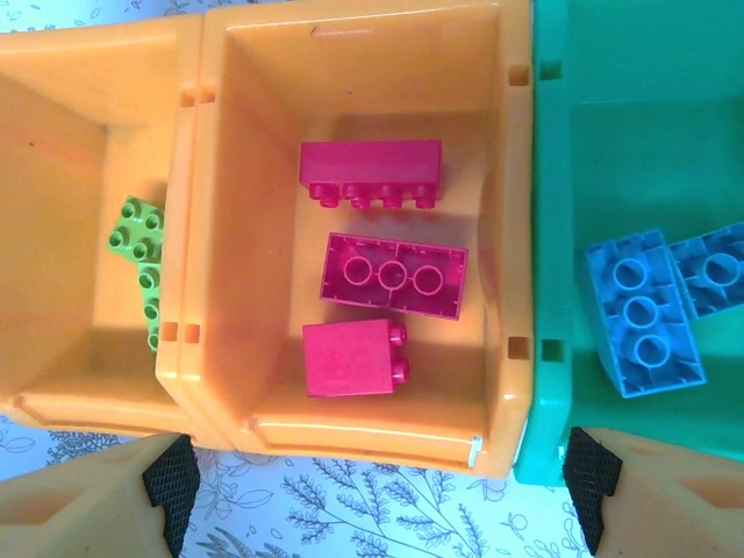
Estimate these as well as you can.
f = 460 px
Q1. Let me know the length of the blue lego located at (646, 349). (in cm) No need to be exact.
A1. 6

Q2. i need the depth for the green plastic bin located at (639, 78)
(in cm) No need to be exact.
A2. 19

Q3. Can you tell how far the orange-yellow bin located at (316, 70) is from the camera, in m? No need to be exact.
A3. 0.19

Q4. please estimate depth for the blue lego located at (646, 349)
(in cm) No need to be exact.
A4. 18

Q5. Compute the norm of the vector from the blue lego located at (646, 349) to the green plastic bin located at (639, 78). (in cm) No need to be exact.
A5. 11

